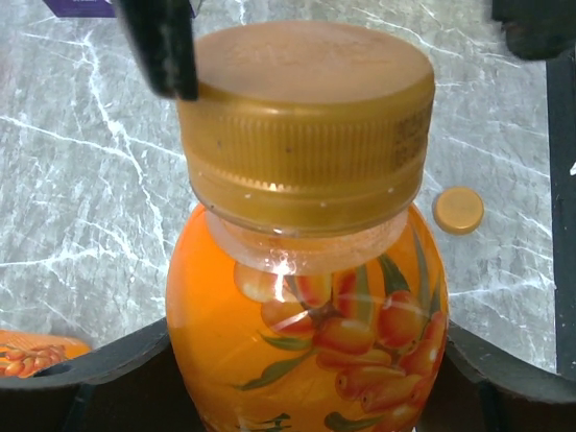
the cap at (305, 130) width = 35 millimeters
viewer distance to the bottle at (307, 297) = 65 millimeters
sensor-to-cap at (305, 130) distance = 48 millimeters
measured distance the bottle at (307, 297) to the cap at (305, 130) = 27 millimeters
